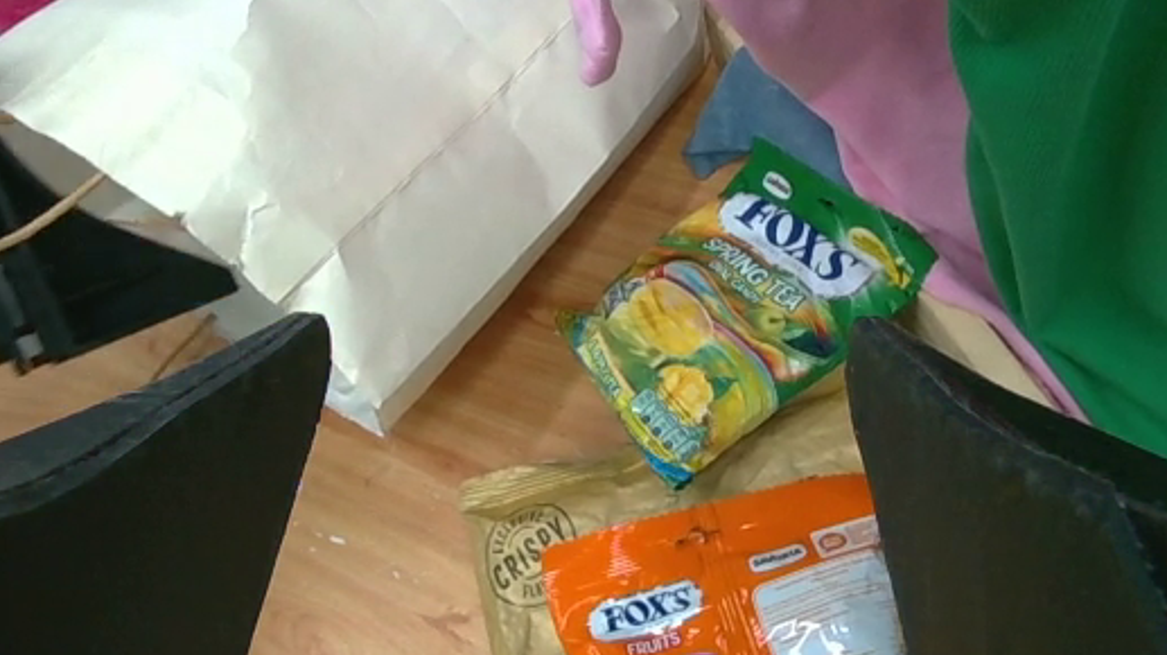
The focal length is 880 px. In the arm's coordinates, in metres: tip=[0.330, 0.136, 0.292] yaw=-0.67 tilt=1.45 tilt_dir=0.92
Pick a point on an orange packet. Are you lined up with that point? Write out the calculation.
Orange packet: pixel (730, 633)
Spot straight below the gripper: (722, 592)
Gap right in the image ~ 0.003 m
Gap up in the image ~ -0.015 m
Image right, in the arm's axes = (cos(yaw), sin(yaw)) = (cos(-0.67), sin(-0.67)) = (0.784, -0.621)
Image up, in the arm's axes = (-sin(yaw), cos(yaw)) = (0.621, 0.784)
Move = gap right * image right + gap up * image up = 0.003 * (0.784, -0.621) + (-0.015) * (0.621, 0.784) = (-0.007, -0.014) m
New position = tip + move = (0.330, 0.136) + (-0.007, -0.014) = (0.323, 0.122) m
Distance to move = sqrt((-0.007)**2 + (-0.014)**2) = 0.016 m
Lined up (within 0.02 m)? 0.016 < 0.02, so yes
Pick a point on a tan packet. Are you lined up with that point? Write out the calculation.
Tan packet: pixel (524, 509)
Spot straight below the gripper: (722, 592)
Gap right in the image ~ -0.089 m
Gap up in the image ~ 0.044 m
Image right, in the arm's axes = (cos(yaw), sin(yaw)) = (cos(-0.67), sin(-0.67)) = (0.784, -0.621)
Image up, in the arm's axes = (-sin(yaw), cos(yaw)) = (0.621, 0.784)
Move = gap right * image right + gap up * image up = -0.089 * (0.784, -0.621) + 0.044 * (0.621, 0.784) = (-0.042, 0.090) m
New position = tip + move = (0.330, 0.136) + (-0.042, 0.090) = (0.288, 0.226) m
Distance to move = sqrt((-0.042)**2 + 0.090**2) = 0.099 m
Lined up (within 0.02 m)? 0.099 >= 0.02, so no
